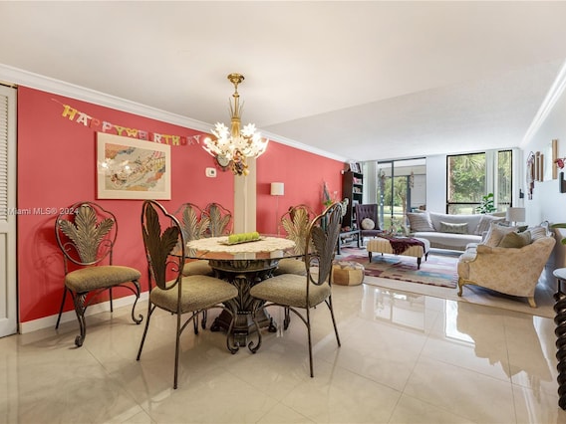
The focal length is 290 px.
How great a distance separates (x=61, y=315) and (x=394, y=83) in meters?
3.65

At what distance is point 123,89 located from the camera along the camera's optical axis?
2647 millimetres

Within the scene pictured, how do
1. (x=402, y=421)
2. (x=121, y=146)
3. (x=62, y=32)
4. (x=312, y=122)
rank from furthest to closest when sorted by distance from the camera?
(x=312, y=122) → (x=121, y=146) → (x=62, y=32) → (x=402, y=421)

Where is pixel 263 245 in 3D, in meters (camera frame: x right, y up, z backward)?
(-0.18, -0.29, -2.49)

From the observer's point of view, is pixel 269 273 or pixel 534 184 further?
pixel 534 184

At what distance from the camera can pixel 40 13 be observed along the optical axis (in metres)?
1.59

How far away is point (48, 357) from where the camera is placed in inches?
77.2

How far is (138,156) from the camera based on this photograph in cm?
308

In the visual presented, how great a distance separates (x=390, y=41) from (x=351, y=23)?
1.18 ft

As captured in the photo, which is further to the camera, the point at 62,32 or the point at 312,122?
the point at 312,122

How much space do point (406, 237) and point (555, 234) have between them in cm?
202

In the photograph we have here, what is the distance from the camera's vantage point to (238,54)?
209 centimetres

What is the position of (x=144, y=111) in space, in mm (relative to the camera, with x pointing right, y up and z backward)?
(-1557, 1125, -3138)

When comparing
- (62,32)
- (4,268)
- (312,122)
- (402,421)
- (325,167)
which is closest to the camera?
(402,421)

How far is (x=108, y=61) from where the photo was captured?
2.13 meters

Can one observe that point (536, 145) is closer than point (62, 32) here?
No

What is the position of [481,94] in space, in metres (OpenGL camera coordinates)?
(2.25, 1.34, -3.35)

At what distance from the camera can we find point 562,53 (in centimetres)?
215

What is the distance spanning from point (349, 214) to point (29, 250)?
20.6 feet

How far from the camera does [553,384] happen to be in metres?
1.77

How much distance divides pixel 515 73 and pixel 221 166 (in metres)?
3.36

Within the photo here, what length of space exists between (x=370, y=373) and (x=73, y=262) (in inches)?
104

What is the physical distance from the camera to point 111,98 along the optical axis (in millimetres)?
2824
